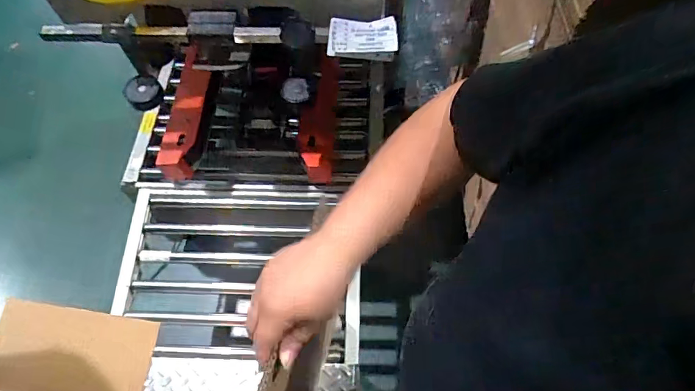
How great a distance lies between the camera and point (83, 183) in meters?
2.224

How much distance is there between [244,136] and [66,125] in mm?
1282

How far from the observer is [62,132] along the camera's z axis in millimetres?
2058

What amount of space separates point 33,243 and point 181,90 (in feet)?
4.843

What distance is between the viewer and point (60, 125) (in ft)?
6.702

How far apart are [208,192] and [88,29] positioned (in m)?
0.455

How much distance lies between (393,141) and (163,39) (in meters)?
0.639

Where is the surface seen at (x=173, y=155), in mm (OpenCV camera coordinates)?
(-442, -101, 1139)

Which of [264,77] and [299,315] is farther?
[264,77]

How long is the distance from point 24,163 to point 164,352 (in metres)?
1.555

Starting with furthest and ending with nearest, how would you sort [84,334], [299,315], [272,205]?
[272,205] > [84,334] > [299,315]

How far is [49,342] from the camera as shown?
690 mm

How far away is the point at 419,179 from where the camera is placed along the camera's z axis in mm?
438

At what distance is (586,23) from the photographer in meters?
0.617

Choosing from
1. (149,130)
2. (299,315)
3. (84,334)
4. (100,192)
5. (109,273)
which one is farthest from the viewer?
(109,273)

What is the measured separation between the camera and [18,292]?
226.2cm

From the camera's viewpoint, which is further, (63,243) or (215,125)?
(63,243)

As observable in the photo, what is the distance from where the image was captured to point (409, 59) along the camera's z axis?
157.8 cm

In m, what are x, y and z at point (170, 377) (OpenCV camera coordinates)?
(-0.386, 0.398, 0.977)

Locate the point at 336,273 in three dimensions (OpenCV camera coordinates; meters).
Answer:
(-0.010, 0.075, 0.434)

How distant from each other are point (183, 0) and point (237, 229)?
0.551 metres

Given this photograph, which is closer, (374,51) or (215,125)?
(374,51)

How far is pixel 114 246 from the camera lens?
97.99 inches
